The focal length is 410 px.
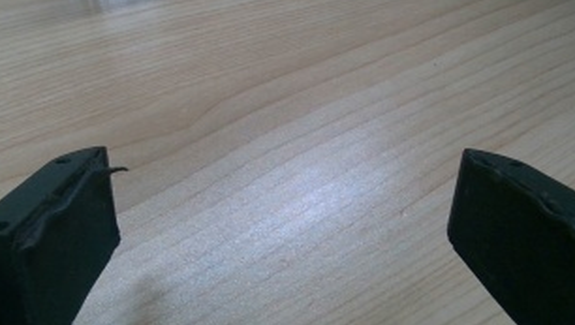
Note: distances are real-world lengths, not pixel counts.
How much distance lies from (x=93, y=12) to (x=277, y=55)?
8.7 cm

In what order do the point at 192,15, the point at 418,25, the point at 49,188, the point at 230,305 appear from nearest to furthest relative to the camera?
the point at 49,188 → the point at 230,305 → the point at 192,15 → the point at 418,25

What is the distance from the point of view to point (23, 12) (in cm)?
17.7

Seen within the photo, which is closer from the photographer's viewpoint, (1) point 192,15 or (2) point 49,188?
(2) point 49,188

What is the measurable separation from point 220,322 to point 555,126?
17.1 cm

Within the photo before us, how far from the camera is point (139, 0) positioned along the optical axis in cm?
19.2

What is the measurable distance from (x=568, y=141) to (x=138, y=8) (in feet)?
0.673

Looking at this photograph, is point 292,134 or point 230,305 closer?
point 230,305

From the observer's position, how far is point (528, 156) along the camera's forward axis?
181 millimetres

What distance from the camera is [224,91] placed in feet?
0.565

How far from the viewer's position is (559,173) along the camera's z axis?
17.9cm

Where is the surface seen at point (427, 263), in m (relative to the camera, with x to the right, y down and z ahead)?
(0.049, 0.036, 0.147)

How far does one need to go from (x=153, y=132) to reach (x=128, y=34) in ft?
0.181

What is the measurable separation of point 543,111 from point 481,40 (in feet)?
0.157

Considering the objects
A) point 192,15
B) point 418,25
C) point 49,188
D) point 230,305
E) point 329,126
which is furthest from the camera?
point 418,25

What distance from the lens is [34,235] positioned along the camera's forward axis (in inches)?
2.58

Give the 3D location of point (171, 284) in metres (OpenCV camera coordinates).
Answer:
(-0.037, 0.039, 0.128)

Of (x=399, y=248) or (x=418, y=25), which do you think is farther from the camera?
(x=418, y=25)

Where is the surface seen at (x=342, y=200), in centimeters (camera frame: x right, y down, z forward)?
(2.0, 1.4, 15.4)

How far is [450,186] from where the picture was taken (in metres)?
0.166

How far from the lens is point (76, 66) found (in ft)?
0.545

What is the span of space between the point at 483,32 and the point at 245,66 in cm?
12.9

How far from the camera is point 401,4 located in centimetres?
22.2
